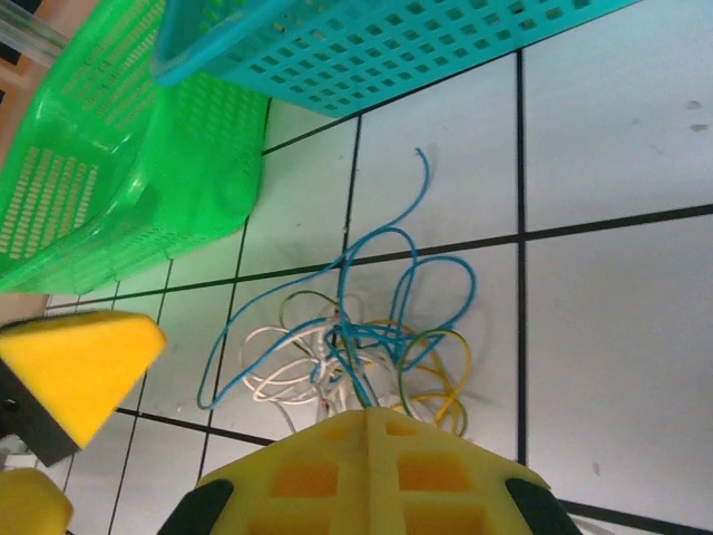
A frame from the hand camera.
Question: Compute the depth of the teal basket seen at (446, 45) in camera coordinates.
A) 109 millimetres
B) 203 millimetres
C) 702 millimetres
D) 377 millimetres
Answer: B) 203 millimetres

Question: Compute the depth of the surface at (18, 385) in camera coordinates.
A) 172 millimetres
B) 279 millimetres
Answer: A) 172 millimetres

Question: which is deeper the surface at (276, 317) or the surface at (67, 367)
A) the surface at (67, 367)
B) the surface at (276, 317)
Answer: B) the surface at (276, 317)

